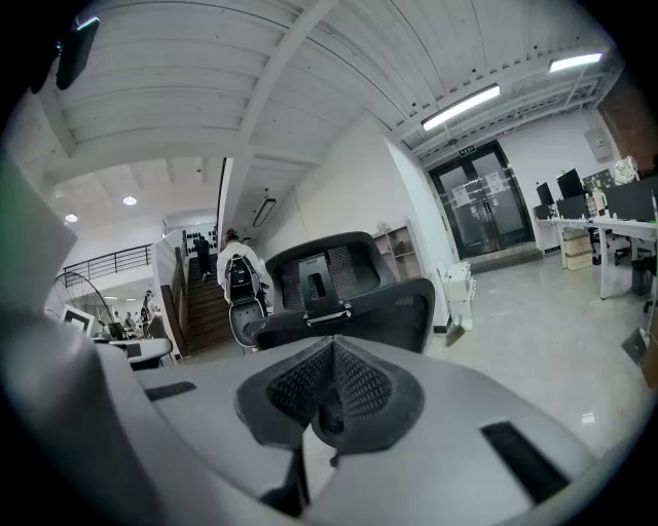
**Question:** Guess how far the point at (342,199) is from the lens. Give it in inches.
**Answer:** 87.1 in

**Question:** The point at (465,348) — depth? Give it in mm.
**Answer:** 1079 mm

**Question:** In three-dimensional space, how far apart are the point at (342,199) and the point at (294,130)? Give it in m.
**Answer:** 1.208 m

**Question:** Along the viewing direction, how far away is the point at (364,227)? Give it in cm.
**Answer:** 202.7 cm

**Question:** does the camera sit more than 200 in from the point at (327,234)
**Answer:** nope

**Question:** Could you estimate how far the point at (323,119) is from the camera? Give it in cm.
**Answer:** 167.2 cm

